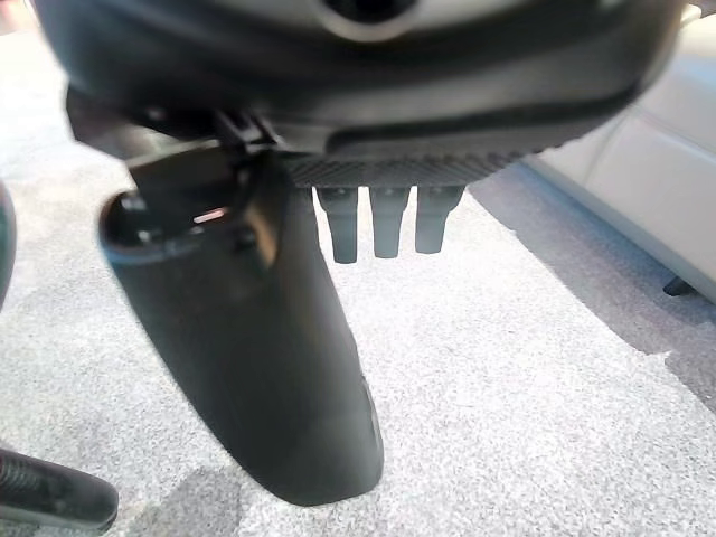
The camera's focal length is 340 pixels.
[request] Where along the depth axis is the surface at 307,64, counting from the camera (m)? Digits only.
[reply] 0.044
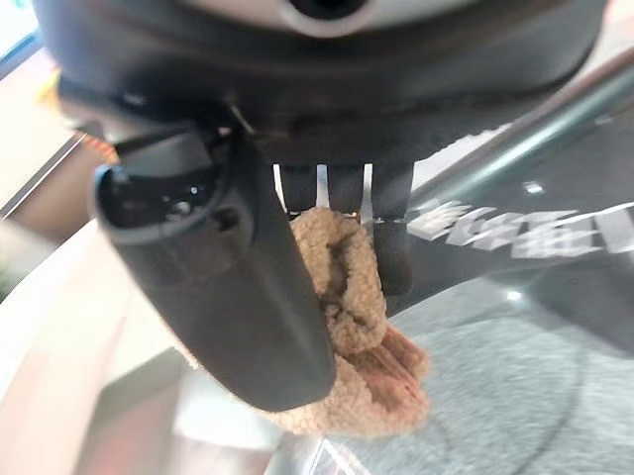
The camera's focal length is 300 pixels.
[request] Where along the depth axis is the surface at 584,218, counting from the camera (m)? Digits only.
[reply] 0.136
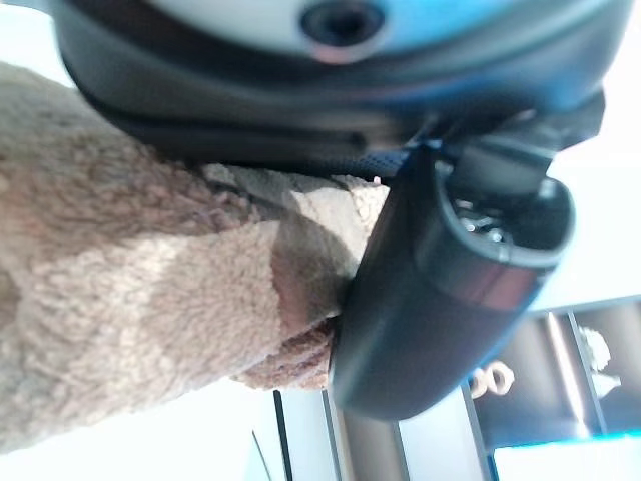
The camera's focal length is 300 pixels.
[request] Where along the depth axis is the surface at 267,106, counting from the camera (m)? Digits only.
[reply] 0.051
